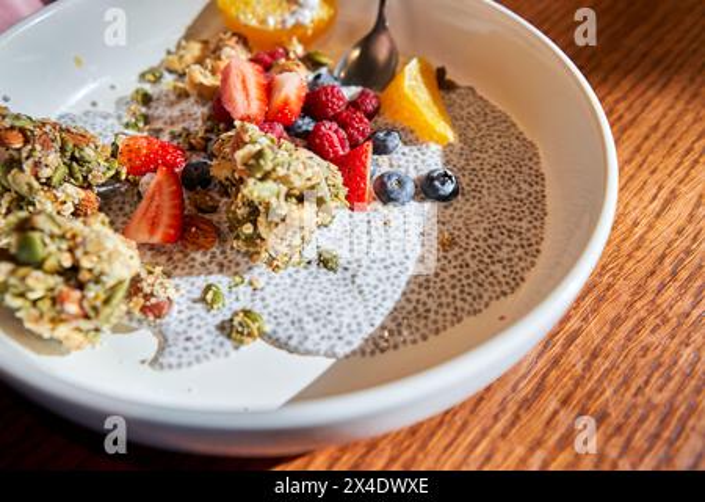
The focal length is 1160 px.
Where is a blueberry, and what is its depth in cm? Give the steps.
Location: (394, 187)
Edge pixels: (373, 184), (414, 190)
Apparent size = √((414 - 373)² + (190 - 184)²) = 41 px
True size ≈ 1.5 cm
Depth = focal length · true size / apparent size = 1160 · 1.5 / 41 = 42.4 cm
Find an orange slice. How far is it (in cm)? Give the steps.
Location: (419, 102)
Edge pixels: (401, 71), (442, 143)
Apparent size = √((442 - 401)² + (143 - 71)²) = 83 px
True size ≈ 3.3 cm
Depth = focal length · true size / apparent size = 1160 · 3.3 / 83 = 46.1 cm
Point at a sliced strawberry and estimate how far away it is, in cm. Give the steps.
Location: (159, 212)
Edge pixels: (146, 242), (174, 171)
Apparent size = √((174 - 146)² + (242 - 171)²) = 76 px
True size ≈ 2.7 cm
Depth = focal length · true size / apparent size = 1160 · 2.7 / 76 = 41.2 cm
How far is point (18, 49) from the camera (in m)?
0.443
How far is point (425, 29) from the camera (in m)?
0.481
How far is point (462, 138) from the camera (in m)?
0.449
